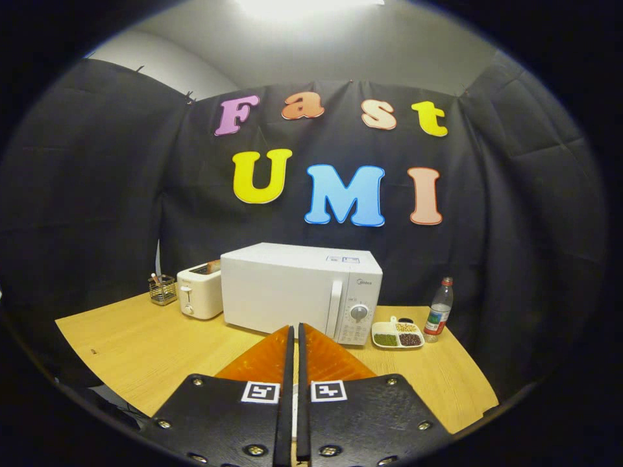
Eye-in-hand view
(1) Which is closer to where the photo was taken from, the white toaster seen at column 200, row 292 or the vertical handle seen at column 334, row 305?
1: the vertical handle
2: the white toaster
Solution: 1
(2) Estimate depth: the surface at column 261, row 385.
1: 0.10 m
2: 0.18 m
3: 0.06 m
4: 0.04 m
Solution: 3
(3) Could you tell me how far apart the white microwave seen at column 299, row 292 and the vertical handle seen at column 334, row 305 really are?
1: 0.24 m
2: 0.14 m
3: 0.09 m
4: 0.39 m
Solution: 3
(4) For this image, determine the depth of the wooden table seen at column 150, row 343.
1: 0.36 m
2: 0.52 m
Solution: 1
